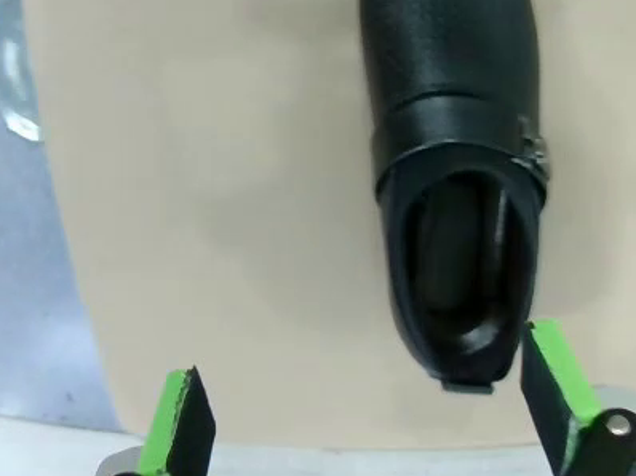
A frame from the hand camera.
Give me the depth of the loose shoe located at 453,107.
22.6 centimeters.

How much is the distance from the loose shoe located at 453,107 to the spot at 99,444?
174.3 centimeters.

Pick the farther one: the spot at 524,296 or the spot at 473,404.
The spot at 473,404.

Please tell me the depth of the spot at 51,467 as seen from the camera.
171.6 centimeters.

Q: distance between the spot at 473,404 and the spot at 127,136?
28.1 centimeters.

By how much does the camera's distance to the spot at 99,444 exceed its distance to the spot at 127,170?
131.1 centimeters.

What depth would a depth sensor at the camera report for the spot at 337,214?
32.6 centimeters.

